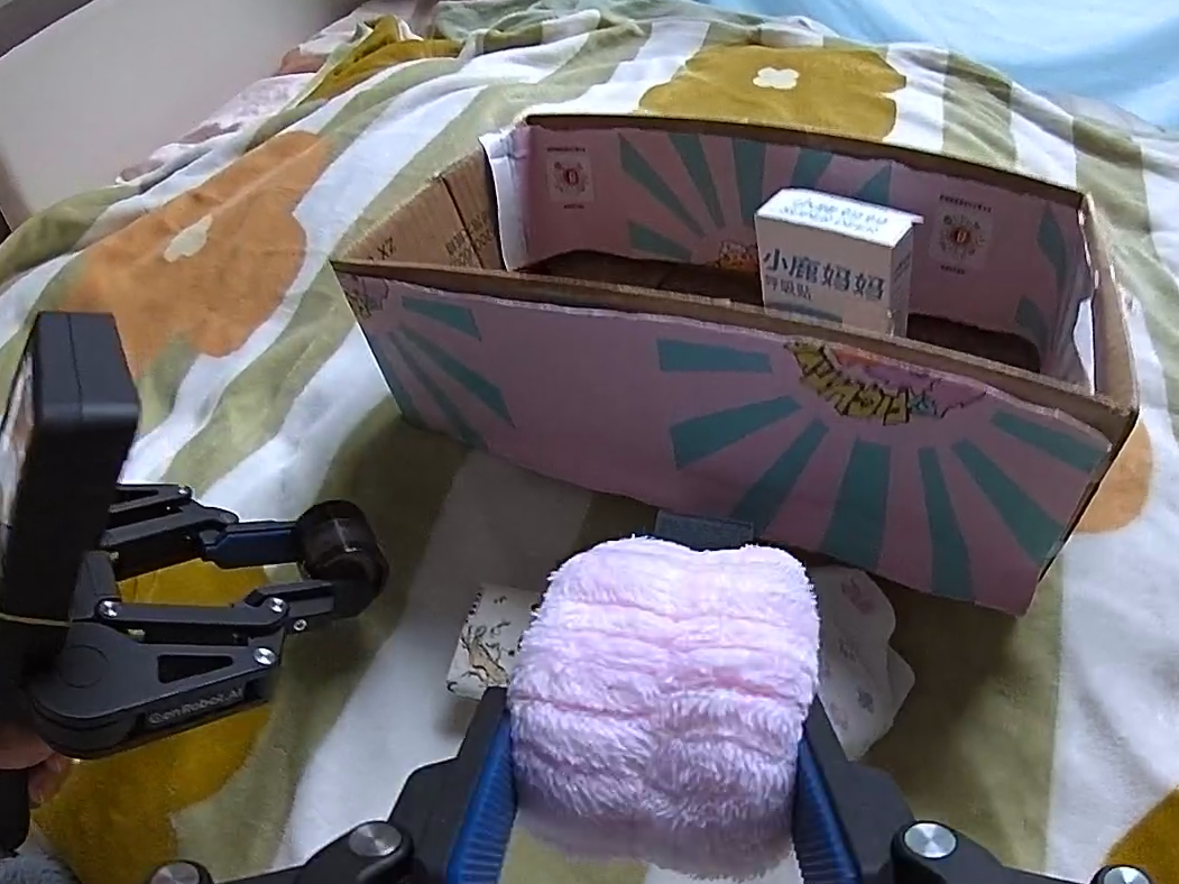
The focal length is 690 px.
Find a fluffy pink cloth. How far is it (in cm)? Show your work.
Location: (666, 672)
Opposite edges: (633, 856), (687, 549)
Span in pixels = √((687 - 633)² + (856 - 549)²) = 312 px
Physical span ≈ 5.4 cm
Depth = focal length · physical span / span in pixels = 690 · 5.4 / 312 = 11.9 cm
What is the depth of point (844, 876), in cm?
7.1
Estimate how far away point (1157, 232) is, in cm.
42.1
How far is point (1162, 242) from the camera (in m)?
0.412
